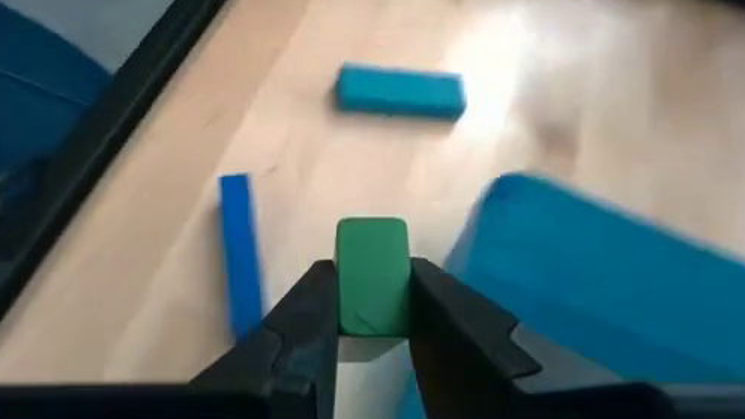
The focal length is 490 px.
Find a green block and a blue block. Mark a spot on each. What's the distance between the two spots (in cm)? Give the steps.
Green block: pixel (371, 238), depth ≈ 10.0 cm
Blue block: pixel (374, 89), depth ≈ 27.1 cm
Gap in the image plane ≈ 7.5 cm
Depth gap = 27.1 - 10.0 = 17.1 cm
Straight-line distance = √(gap in the image plane² + depth gap²) = √(7.5² + 17.1²) = 18.7 cm
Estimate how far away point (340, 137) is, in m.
0.27
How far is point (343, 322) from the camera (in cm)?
9.2
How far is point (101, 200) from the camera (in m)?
0.23
